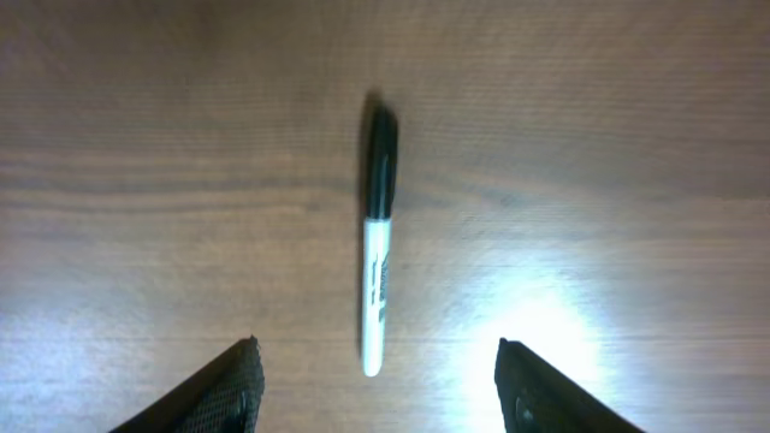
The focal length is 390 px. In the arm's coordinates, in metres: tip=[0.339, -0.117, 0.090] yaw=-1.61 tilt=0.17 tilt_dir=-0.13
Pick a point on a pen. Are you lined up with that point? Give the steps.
Pen: at (383, 138)
Where the gripper would land: (379, 239)
Gap right in the image ≈ 0.002 m
Gap up in the image ≈ 0.046 m
Image right, in the arm's axes = (cos(yaw), sin(yaw)) = (cos(-1.61), sin(-1.61)) = (-0.039, -0.999)
Image up, in the arm's axes = (-sin(yaw), cos(yaw)) = (0.999, -0.039)
Move = gap right * image right + gap up * image up = 0.002 * (-0.039, -0.999) + 0.046 * (0.999, -0.039) = (0.046, -0.004) m
New position = tip + move = (0.339, -0.117) + (0.046, -0.004) = (0.385, -0.121) m
Distance to move = sqrt(0.046^2 + (-0.004)^2) = 0.046 m
Lined up (within 0.02 m)? 0.046 >= 0.02, so no
